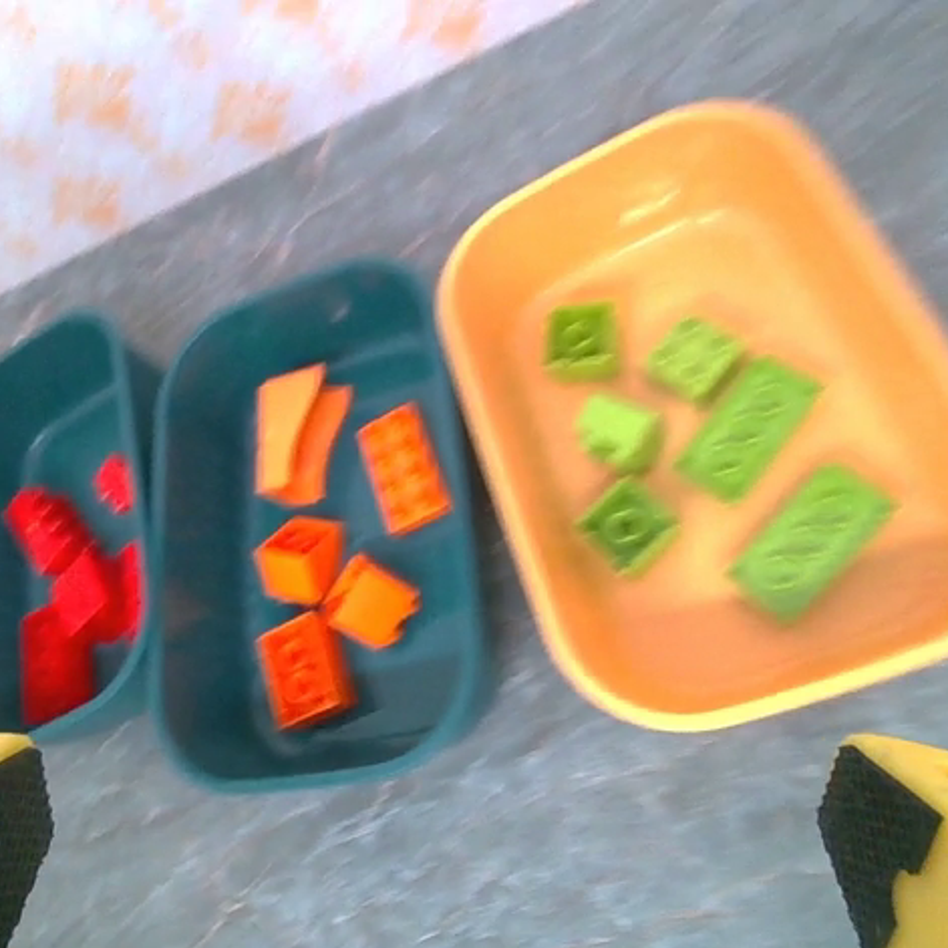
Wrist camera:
The small light green plastic brick seen at <814, 538> — left of the gripper or not?
[A] Yes
[B] No
B
how far is the hand from the orange container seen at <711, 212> at the finger tips
[A] 95.4 centimetres
[B] 35.4 centimetres
[C] 156.8 centimetres
[D] 58.1 centimetres
B
depth from camera for the small light green plastic brick seen at <814, 538>
[A] 31.1 centimetres
[B] 66.6 centimetres
A
